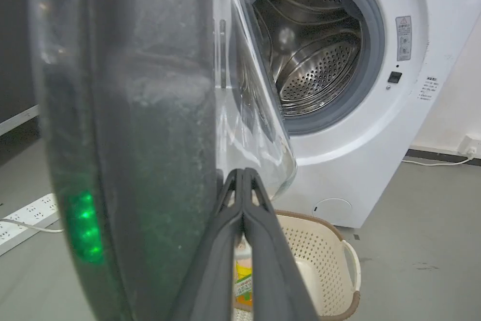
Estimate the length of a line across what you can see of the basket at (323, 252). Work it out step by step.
True size ≈ 22.6 cm
Edge pixels: (308, 216), (350, 315)
Apparent size = √((350 − 308)² + (315 − 216)²) = 108 px
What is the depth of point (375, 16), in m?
0.417
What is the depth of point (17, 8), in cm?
75.2
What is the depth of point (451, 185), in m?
0.996
